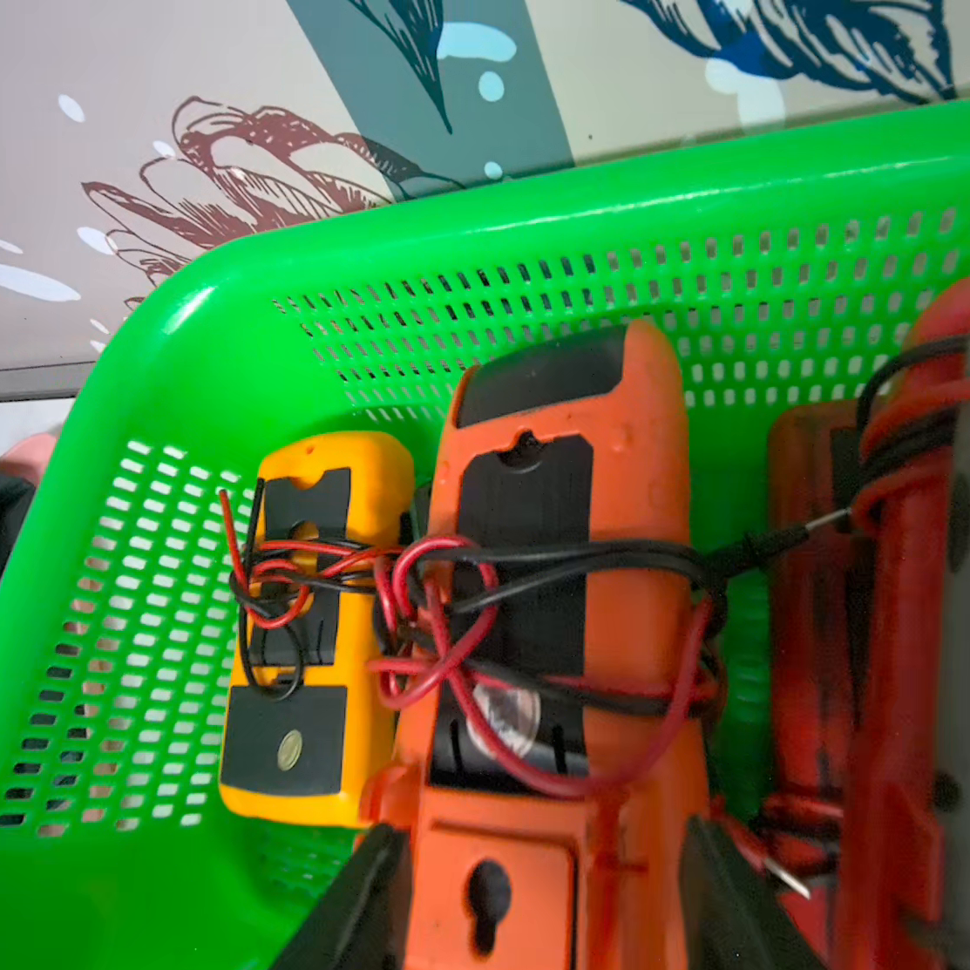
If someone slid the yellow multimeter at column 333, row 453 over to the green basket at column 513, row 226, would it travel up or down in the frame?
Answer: up
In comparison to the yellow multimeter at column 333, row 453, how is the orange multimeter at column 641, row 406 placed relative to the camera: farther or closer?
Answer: closer
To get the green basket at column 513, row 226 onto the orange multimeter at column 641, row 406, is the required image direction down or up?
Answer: down
